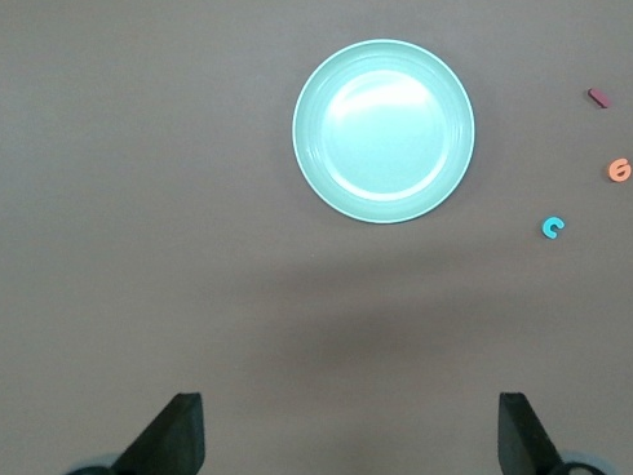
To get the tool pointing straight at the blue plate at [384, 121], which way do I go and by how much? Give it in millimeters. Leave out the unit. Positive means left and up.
(-10, 131)
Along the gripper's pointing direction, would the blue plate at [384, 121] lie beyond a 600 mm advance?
No.
